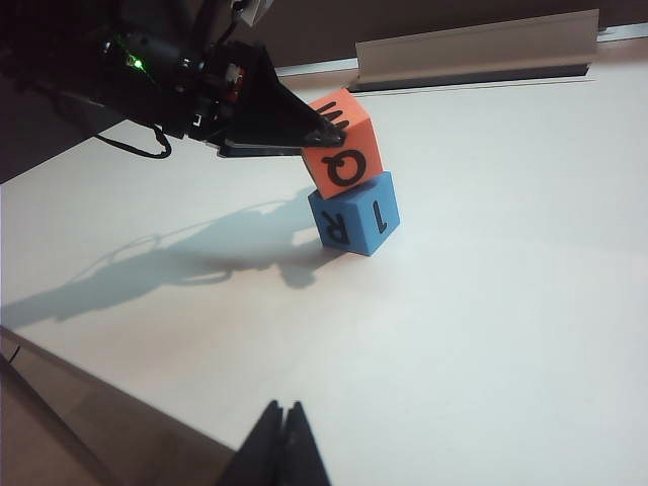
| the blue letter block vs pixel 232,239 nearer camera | The blue letter block |
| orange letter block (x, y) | 362,148 |
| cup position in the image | No cup in view |
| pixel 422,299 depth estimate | 0.314 m |
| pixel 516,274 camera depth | 0.310 m |
